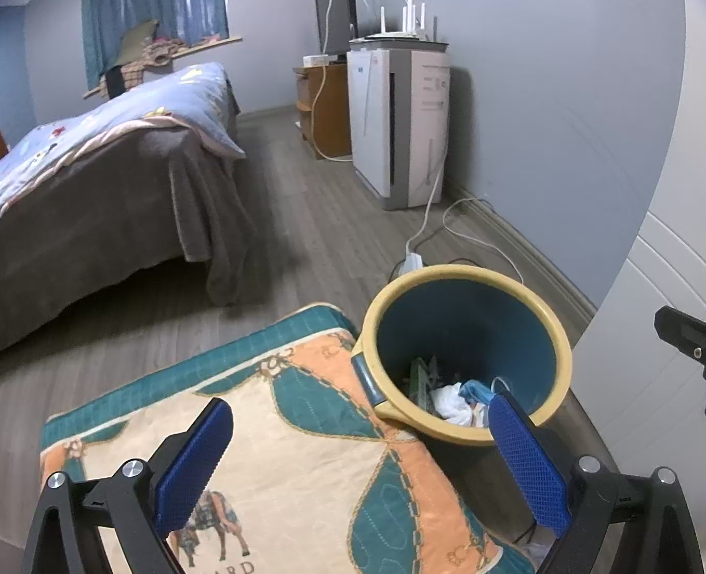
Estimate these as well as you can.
For the log: distance between the spot at column 310, row 419 and the spot at column 417, row 115 (centimeters)?
93 centimetres
Is the spot at column 589, row 149 at less than 30 centimetres from the camera?
no
depth from camera for the spot at column 417, row 115
(in centimeters)
89 centimetres
Checking: how far is the spot at column 422, row 520 from my camera right now (centimeters)?
22 centimetres
I need the depth offset of the spot at column 117, row 193 relative to the spot at column 623, row 337, please. (in centimeters)
19 centimetres
Determine whether the spot at column 480, row 340 is positioned at a distance of less than 30 centimetres from the camera.
no
In the actual world, the spot at column 422, row 520 is how far from the spot at column 589, row 149 (centimeters)?
74 centimetres
